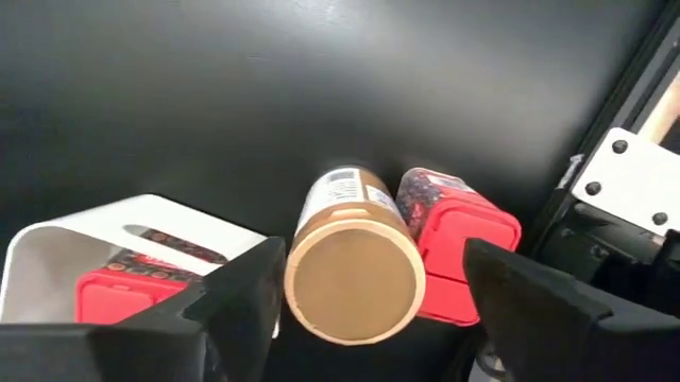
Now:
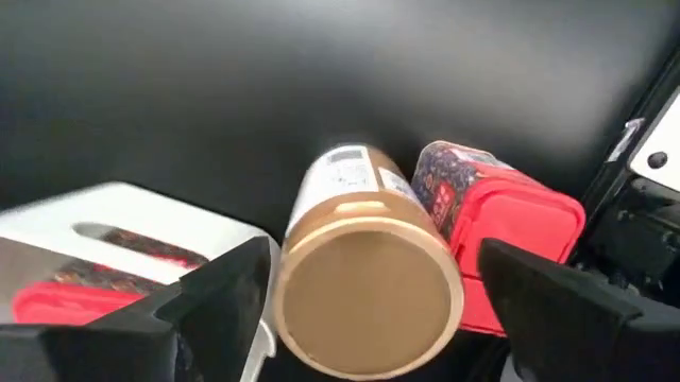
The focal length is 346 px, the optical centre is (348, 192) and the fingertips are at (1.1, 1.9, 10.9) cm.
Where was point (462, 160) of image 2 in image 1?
[433, 184]
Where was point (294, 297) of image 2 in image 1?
[302, 278]
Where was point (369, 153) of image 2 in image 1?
[360, 174]
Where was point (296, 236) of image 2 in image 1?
[303, 233]
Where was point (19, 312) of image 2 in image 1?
[80, 293]
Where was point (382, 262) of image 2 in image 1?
[366, 253]
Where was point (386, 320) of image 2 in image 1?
[369, 298]
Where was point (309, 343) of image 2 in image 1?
[313, 315]
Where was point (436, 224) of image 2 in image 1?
[411, 232]
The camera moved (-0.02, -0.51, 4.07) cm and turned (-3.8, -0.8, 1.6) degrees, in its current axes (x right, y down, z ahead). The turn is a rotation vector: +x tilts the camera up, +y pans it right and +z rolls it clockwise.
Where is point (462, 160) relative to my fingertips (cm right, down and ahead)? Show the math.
Same point in image 1: (433, 184)
Lens distortion: small
Corrected for the turn = (433, 184) rotated by (3.8, 0.8, -1.6) degrees = (438, 158)
Parallax in x = 438 - 462 = -24 px
Pixels from centre = 438 - 348 = 90 px
Depth = (focal length * move right - pixels from centre * move ahead) / parallax = (346 * (-0.02) - 90 * 4.07) / (-24) = (-6.92 - 366.3) / (-24) = -373.22 / (-24) = 15.6 cm
Right of the camera = (x - centre x) * depth / focal length = (462 - 348) * 15.6 / 346 = 5.1 cm
Down from the camera = (y - centre y) * depth / focal length = (160 - 192) * 15.6 / 346 = -1.4 cm
Offset = (right, down, depth) - fingertips = (5.1, -1.4, 15.6) - (1.1, 1.9, 10.9) = (4.0, -3.3, 4.7) cm
Between the fingers? no
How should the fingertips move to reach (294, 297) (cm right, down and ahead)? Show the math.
Same point in image 1: (302, 278)
Lens distortion: small
Corrected for the turn = (302, 278) rotated by (3.8, 0.8, -1.6) degrees = (310, 255)
Parallax in y = 255 - 297 = -42 px
Pixels from centre = 255 - 192 = 63 px
Depth = (focal length * move down - pixels from centre * move ahead) / parallax = (346 * (-0.51) - 63 * 4.07) / (-42) = (-176.46 - 256.41) / (-42) = -432.87 / (-42) = 10.3 cm
Right of the camera = (x - centre x) * depth / focal length = (294 - 348) * 10.3 / 346 = -1.6 cm
Down from the camera = (y - centre y) * depth / focal length = (297 - 192) * 10.3 / 346 = 3.1 cm
Offset = (right, down, depth) - fingertips = (-1.6, 3.1, 10.3) - (1.1, 1.9, 10.9) = (-2.7, 1.2, -0.6) cm
Between the fingers? maybe
